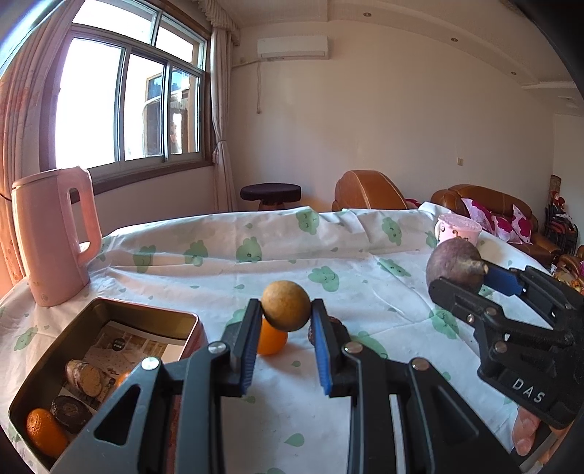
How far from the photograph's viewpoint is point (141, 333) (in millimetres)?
197

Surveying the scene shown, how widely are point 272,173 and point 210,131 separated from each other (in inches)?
33.08

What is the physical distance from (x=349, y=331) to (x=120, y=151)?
1513 millimetres

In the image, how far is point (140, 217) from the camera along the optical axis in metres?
1.247

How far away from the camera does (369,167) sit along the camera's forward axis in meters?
2.217

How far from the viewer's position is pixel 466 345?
0.170 meters

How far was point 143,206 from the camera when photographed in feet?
4.150

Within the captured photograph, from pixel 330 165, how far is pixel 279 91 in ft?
3.397

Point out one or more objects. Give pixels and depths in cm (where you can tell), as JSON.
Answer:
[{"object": "dark round fruit", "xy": [69, 414]}, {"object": "orange fruit", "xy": [43, 431]}, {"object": "tablecloth", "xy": [226, 276], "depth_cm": 31.8}, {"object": "metal tin", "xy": [43, 379]}, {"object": "pink kettle", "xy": [54, 233]}, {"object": "small tan round fruit", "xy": [285, 305], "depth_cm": 10.5}]

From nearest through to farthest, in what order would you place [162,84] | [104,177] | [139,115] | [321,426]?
[321,426], [104,177], [139,115], [162,84]

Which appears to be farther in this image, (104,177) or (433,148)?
(433,148)

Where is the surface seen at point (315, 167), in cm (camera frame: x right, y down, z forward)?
(32.9, -90.0, 230.8)

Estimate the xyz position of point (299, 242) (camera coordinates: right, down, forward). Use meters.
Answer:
(0.024, -0.012, 0.384)

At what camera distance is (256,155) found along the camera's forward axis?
232.9cm

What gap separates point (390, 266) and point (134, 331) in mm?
381

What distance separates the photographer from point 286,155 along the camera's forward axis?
2.299 meters

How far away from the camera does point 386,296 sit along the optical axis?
271 millimetres

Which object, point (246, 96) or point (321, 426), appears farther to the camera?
point (246, 96)
